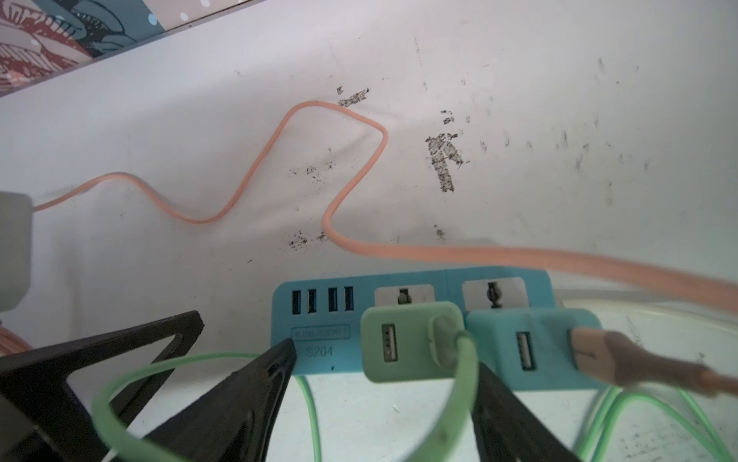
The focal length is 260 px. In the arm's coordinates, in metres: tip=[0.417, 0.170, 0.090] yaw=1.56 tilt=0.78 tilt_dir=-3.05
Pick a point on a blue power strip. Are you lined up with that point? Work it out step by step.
Blue power strip: at (319, 308)
Spot straight below the gripper: (369, 375)
Gap right in the image ≈ -0.034 m
Gap up in the image ≈ 0.023 m
Image right, in the arm's axes = (cos(yaw), sin(yaw)) = (cos(1.56), sin(1.56)) = (0.011, 1.000)
Image up, in the arm's axes = (-sin(yaw), cos(yaw)) = (-1.000, 0.011)
Move = gap right * image right + gap up * image up = -0.034 * (0.011, 1.000) + 0.023 * (-1.000, 0.011) = (-0.023, -0.034) m
Target = tip + move = (0.417, 0.170) + (-0.023, -0.034) = (0.394, 0.136) m
Distance to move = sqrt((-0.023)^2 + (-0.034)^2) = 0.041 m
Lined up (within 0.02 m)? 0.041 >= 0.02, so no
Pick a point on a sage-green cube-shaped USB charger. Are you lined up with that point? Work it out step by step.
Sage-green cube-shaped USB charger: at (396, 337)
Spot straight below the gripper: (369, 375)
Gap right in the image ≈ 0.010 m
Gap up in the image ≈ 0.012 m
Image right, in the arm's axes = (cos(yaw), sin(yaw)) = (cos(1.56), sin(1.56)) = (0.011, 1.000)
Image up, in the arm's axes = (-sin(yaw), cos(yaw)) = (-1.000, 0.011)
Move = gap right * image right + gap up * image up = 0.010 * (0.011, 1.000) + 0.012 * (-1.000, 0.011) = (-0.012, 0.010) m
Target = tip + move = (0.417, 0.170) + (-0.012, 0.010) = (0.405, 0.180) m
Distance to move = sqrt((-0.012)^2 + 0.010^2) = 0.016 m
Lined up (within 0.02 m)? 0.016 < 0.02, so yes
